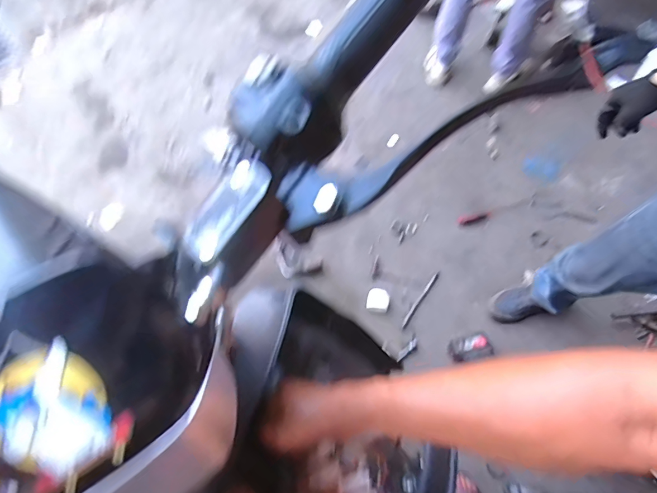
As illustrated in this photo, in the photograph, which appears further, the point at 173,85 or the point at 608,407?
the point at 173,85

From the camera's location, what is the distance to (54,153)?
167.8cm

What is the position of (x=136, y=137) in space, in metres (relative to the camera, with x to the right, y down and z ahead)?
(-0.827, -0.468, 1.760)

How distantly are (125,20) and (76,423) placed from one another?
2.491m

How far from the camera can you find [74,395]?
0.190 meters

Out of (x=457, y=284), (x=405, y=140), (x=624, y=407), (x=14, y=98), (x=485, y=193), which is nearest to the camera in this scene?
(x=624, y=407)

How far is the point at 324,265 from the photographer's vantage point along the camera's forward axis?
1327mm

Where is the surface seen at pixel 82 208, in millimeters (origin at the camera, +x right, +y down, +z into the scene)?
(-957, -148, 1587)

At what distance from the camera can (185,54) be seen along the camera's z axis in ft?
6.556

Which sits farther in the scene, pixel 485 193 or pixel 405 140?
pixel 405 140

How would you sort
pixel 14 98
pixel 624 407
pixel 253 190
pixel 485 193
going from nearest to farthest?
pixel 253 190 < pixel 624 407 < pixel 485 193 < pixel 14 98

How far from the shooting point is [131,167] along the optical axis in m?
1.678

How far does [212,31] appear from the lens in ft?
6.785

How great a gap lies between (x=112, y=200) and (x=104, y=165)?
139 mm

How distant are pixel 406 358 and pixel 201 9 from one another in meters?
2.059

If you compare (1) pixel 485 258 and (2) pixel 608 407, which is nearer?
(2) pixel 608 407

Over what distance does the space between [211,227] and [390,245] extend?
1239 millimetres

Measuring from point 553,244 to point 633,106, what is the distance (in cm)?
75.5

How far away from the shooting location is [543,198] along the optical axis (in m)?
1.497

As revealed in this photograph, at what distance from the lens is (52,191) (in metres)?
1.550

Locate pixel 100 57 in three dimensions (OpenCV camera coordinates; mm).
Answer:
(-1090, -905, 1958)

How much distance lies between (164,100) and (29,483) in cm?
194.2

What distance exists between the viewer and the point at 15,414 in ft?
0.616
